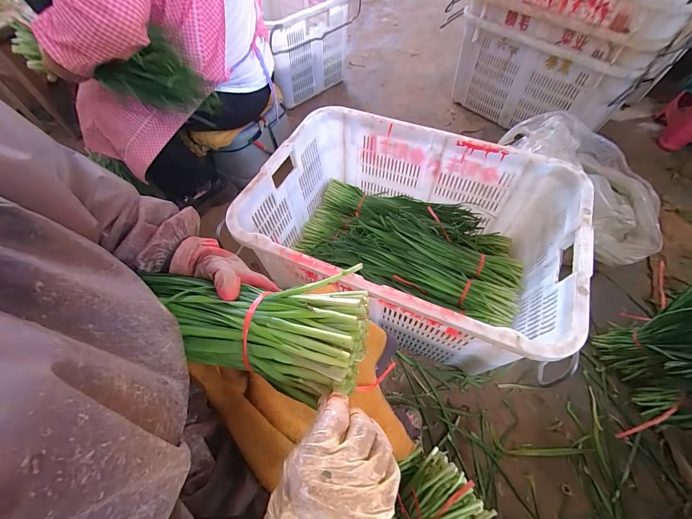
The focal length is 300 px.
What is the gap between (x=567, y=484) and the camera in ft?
2.212

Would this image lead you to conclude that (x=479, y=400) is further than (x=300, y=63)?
No

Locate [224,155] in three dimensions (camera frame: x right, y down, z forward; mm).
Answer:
(-458, -394, 1135)

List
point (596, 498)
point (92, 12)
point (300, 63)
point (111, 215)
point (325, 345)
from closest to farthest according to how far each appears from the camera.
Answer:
point (325, 345) → point (111, 215) → point (92, 12) → point (596, 498) → point (300, 63)

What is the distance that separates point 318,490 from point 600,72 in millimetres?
1379

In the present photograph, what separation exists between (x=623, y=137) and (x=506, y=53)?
67.3 cm

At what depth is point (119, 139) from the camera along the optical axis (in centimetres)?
98.2

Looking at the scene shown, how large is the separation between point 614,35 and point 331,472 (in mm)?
1334

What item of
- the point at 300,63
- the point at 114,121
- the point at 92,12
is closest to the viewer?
the point at 92,12

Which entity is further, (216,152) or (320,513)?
(216,152)

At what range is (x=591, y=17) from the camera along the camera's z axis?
0.897 m

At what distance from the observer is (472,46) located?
47.64 inches

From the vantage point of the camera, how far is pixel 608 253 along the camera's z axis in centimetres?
86.3

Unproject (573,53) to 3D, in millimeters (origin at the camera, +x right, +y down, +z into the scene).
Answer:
(746, -677, 989)

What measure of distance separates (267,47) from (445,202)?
824 mm

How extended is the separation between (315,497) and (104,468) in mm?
119

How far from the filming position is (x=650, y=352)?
711 millimetres

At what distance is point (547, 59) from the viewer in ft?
3.441

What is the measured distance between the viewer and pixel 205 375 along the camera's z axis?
13.82 inches

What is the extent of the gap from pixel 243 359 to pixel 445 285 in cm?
55.3

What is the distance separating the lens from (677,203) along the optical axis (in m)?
1.099

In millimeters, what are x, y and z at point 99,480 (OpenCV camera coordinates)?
(-100, 90, 122)

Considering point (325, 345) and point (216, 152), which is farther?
point (216, 152)
